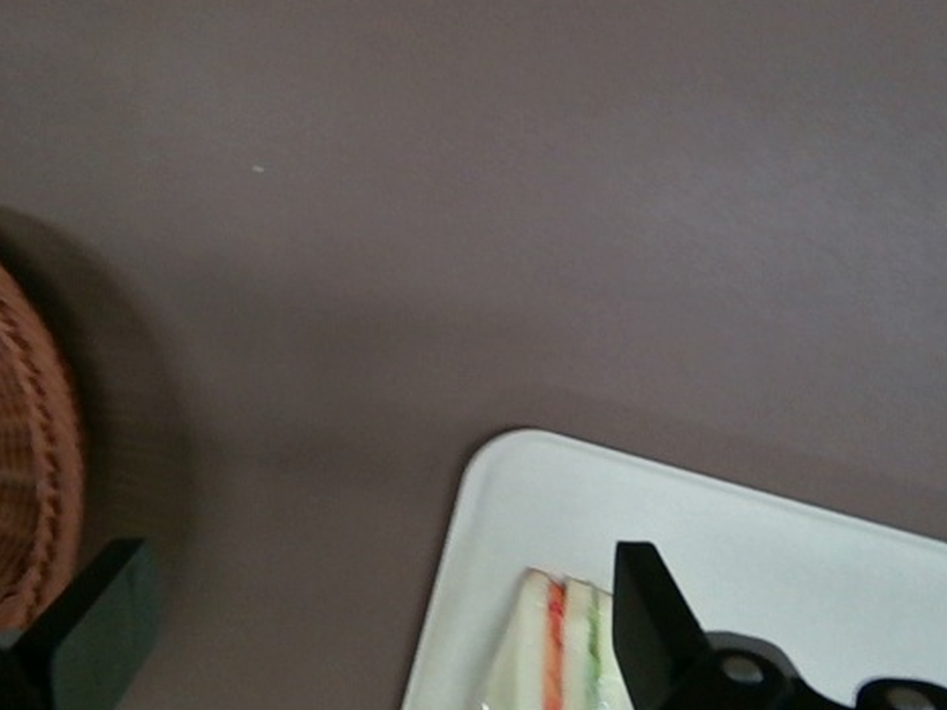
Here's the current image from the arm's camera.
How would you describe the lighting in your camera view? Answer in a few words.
Dim, with soft shadows.
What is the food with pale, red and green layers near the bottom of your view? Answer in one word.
Sandwich
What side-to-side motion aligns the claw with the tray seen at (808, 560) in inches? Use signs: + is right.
7.1
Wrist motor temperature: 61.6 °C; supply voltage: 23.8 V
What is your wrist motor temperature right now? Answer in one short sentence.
My wrist motor temperature is 61.6 °C.
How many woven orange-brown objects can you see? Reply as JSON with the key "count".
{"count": 1}
